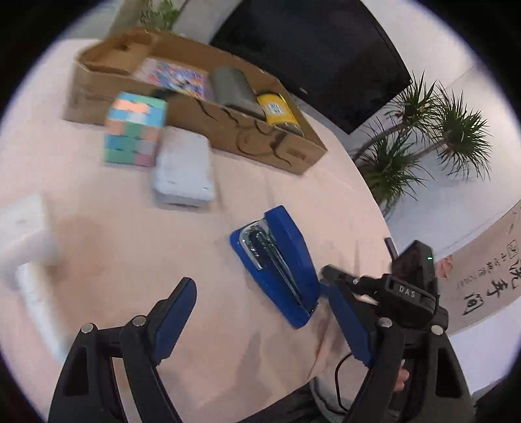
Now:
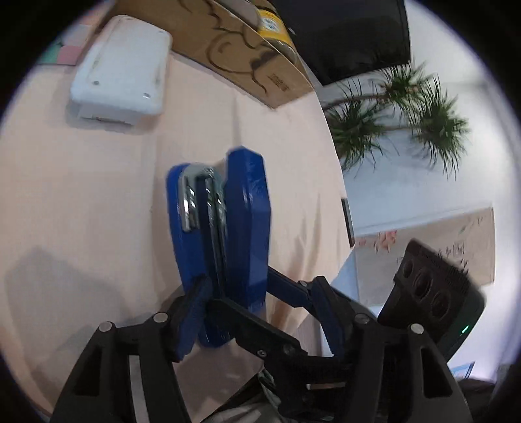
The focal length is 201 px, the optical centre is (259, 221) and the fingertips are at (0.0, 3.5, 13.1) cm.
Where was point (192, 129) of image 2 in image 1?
[240, 204]
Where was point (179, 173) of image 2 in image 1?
[239, 233]
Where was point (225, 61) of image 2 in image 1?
[251, 148]
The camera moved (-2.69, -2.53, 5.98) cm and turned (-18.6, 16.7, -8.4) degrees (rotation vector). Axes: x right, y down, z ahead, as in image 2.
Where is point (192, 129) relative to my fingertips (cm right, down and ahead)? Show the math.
In image 1: (240, 204)
Lens distortion: too large to triangulate
Depth ≈ 14.6 cm
Right of the camera ≈ -5.6 cm
Down from the camera ≈ -7.6 cm
From the fingertips = (right, down, depth) − fingertips = (-5.6, -7.6, 14.6) − (0.0, 3.5, 13.1) = (-5.6, -11.1, 1.5) cm
Between the fingers? no
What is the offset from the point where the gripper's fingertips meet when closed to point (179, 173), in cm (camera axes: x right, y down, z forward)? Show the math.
In image 1: (239, 233)
Lens distortion: too large to triangulate
Depth ≈ 11.8 cm
Right of the camera ≈ -5.1 cm
Down from the camera ≈ -3.1 cm
From the fingertips = (right, down, depth) − fingertips = (-5.1, -3.1, 11.8) − (0.0, 3.5, 13.1) = (-5.1, -6.6, -1.3) cm
Between the fingers? no
